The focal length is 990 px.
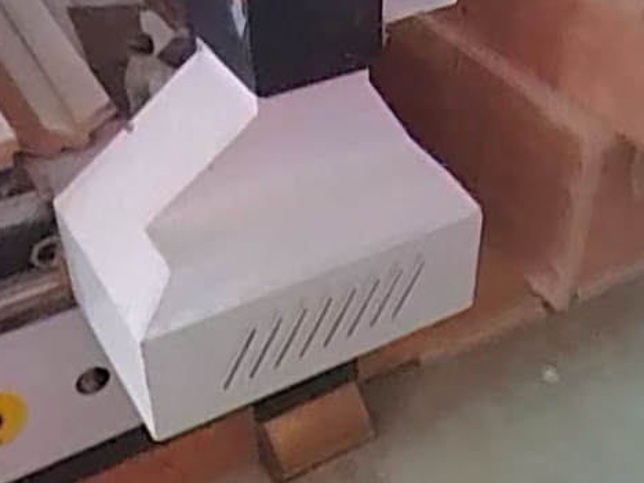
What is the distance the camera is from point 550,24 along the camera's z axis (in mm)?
1261

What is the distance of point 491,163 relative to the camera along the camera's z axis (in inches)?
55.69

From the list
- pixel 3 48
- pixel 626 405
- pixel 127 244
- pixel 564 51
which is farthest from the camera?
pixel 626 405

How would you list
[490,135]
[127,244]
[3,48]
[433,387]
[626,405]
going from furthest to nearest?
[433,387]
[626,405]
[3,48]
[490,135]
[127,244]

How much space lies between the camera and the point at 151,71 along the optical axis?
4.135ft

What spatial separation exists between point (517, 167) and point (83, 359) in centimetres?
66.3

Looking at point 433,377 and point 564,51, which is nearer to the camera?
point 564,51

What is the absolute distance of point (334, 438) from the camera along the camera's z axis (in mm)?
1680

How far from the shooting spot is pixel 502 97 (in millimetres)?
1328

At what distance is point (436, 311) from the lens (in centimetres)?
115.5

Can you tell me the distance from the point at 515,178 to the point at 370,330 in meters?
0.40

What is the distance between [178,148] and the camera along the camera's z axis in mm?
1089

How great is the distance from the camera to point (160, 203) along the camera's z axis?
1.07 m

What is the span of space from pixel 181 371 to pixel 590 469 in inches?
40.44

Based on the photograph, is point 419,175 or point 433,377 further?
point 433,377

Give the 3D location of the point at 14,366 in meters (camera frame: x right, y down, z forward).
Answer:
(-0.417, 0.169, 1.367)

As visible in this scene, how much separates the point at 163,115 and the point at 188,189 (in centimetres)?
11.6

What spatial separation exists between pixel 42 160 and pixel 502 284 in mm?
672

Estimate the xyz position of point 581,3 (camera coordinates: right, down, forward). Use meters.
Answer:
(0.318, -0.292, 1.201)

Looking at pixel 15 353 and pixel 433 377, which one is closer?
pixel 15 353

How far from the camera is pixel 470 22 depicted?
4.396ft

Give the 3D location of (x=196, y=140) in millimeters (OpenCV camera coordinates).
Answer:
(-134, -109, 1068)

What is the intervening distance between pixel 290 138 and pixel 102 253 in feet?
0.79
